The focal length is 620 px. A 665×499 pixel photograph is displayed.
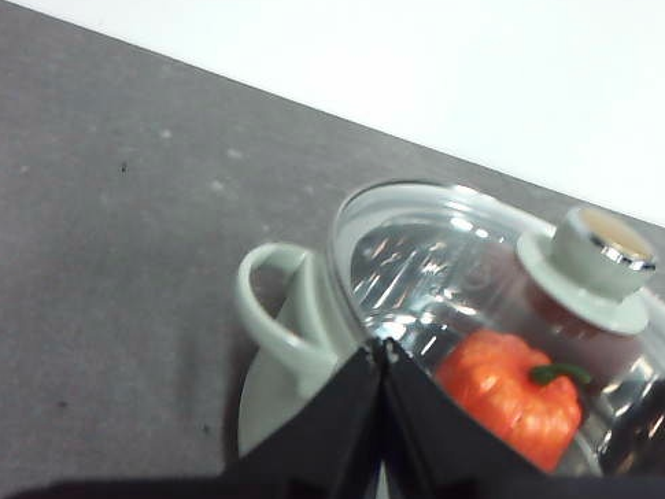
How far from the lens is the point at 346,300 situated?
0.846 ft

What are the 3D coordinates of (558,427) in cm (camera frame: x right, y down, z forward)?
(11.4, 9.0, 31.1)

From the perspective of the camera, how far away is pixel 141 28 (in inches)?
29.13

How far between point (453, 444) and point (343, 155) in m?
0.664

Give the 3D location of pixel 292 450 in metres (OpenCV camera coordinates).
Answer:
(-0.005, 0.027, 0.086)

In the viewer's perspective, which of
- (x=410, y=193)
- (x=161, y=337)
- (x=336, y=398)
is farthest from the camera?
(x=161, y=337)

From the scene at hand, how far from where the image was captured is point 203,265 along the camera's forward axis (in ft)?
1.533

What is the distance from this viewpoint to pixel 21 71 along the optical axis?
0.589 m

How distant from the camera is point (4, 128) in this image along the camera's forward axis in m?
0.507

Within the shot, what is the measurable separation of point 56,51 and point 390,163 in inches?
15.07

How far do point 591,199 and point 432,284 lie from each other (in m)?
0.742

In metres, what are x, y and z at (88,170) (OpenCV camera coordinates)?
(-0.190, -0.062, 0.505)

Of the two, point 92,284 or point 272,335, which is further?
point 92,284

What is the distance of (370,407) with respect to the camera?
0.347 feet

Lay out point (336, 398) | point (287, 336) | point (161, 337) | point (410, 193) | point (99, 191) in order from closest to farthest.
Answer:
1. point (336, 398)
2. point (287, 336)
3. point (410, 193)
4. point (161, 337)
5. point (99, 191)

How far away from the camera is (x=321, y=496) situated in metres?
0.073

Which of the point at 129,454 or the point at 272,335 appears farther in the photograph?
the point at 129,454

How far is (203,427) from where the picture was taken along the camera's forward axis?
35.5cm

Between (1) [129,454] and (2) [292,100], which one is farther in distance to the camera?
(2) [292,100]

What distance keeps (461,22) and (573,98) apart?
22.7cm

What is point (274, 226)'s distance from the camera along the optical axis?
0.549 meters

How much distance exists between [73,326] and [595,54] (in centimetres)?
79.0

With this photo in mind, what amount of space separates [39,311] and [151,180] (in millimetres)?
182
